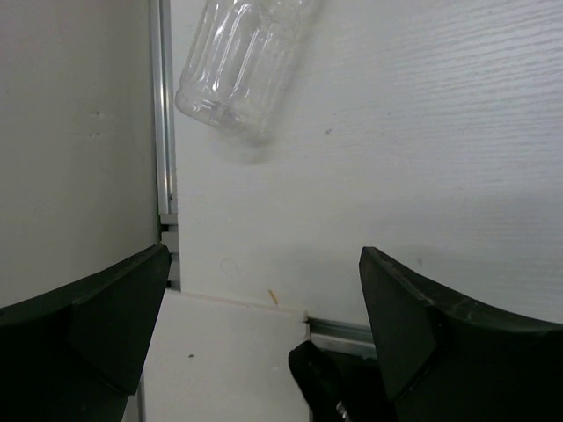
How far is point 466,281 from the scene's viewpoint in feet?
0.645

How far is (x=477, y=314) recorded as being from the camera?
0.074 meters

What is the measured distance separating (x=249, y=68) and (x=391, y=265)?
0.210m

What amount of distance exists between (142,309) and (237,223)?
0.546 feet

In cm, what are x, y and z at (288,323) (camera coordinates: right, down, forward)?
(1.0, 8.2, 25.8)

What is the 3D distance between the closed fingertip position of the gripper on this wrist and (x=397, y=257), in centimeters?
10.7

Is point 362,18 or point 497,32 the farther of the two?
point 362,18

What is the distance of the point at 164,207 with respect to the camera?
1.201ft

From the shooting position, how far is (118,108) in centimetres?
37.4

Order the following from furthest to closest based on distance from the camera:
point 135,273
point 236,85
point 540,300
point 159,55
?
point 159,55
point 236,85
point 540,300
point 135,273

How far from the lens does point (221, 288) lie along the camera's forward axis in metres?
0.300

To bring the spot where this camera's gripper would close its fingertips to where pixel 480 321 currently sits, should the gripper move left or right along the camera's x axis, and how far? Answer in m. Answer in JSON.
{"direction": "right", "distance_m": 0.046}

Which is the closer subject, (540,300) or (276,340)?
(540,300)

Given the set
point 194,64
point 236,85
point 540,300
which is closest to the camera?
point 540,300

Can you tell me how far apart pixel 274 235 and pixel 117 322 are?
0.170 m

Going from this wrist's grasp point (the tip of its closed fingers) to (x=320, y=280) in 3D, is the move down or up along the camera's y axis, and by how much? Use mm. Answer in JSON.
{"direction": "down", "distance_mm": 30}

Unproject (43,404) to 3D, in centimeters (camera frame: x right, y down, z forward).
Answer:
(-5.1, 4.2, 7.5)

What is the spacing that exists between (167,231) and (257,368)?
6.80 inches

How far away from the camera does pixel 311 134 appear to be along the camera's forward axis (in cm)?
24.4

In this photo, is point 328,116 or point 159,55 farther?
point 159,55

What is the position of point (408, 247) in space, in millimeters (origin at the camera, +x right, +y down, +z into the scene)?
(83, 20, 213)

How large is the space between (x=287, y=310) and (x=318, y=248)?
5.6cm

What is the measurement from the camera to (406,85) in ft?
0.681

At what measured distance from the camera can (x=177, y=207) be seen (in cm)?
32.6

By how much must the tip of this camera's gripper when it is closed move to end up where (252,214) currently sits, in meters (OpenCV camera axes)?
(-0.012, -0.016, 0.128)

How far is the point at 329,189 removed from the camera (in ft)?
0.785

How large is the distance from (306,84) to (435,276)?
0.153m
